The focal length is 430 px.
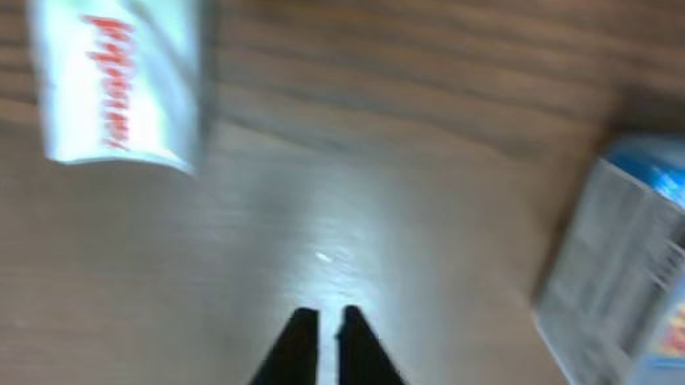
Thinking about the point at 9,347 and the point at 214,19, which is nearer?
the point at 214,19

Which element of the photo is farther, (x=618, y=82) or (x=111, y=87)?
(x=618, y=82)

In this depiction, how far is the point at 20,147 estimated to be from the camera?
0.551 ft

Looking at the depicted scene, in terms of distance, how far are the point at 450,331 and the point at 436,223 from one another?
2.72 inches

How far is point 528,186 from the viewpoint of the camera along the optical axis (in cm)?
19.9

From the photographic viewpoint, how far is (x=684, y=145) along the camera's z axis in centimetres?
18.9

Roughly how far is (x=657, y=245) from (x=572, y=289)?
0.052 metres

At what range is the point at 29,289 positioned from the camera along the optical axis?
0.653ft

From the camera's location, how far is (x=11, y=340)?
0.212 metres

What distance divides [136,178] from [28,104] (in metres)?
0.050

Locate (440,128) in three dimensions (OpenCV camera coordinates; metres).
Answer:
(0.041, -0.027, 0.183)

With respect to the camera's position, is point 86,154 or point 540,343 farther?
point 540,343

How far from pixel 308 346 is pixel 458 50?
13.4cm

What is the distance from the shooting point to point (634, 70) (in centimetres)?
17.9

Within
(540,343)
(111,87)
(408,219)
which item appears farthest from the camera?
(540,343)

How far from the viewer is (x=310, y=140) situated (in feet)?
0.588

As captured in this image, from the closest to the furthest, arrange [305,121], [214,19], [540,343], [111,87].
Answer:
[111,87], [214,19], [305,121], [540,343]

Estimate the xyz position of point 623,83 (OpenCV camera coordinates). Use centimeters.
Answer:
(11.6, -4.5, 18.1)

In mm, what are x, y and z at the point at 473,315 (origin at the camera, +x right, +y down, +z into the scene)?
(68, 65, 232)

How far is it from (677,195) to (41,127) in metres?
0.247

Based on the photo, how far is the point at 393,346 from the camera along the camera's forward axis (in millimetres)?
236

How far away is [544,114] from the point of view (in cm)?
18.4

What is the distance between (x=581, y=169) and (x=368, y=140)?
9.9 cm
